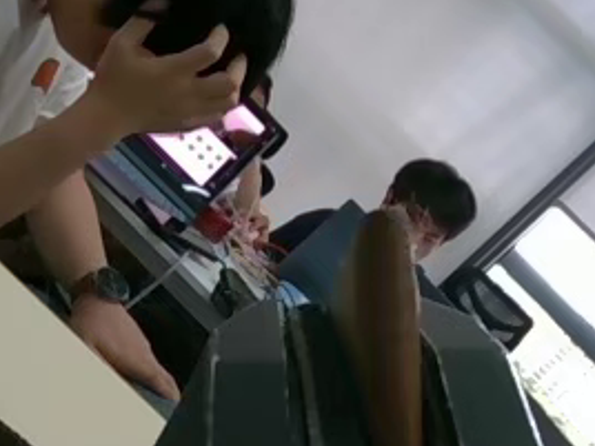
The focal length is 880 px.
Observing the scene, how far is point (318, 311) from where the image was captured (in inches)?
3.17

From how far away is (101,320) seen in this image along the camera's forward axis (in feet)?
2.749

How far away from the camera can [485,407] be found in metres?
0.067

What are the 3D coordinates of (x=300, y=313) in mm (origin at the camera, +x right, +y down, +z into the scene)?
(0, 8, 80)

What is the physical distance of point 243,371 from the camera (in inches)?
2.76

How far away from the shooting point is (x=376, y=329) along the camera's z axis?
0.069 metres

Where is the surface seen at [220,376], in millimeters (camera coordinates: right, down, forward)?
(-6, 12, 71)

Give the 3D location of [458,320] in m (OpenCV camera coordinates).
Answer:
(0.014, 0.009, 0.078)

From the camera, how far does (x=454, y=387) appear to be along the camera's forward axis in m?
0.067

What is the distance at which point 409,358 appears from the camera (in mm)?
67

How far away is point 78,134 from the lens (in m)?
0.820

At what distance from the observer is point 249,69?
883 mm
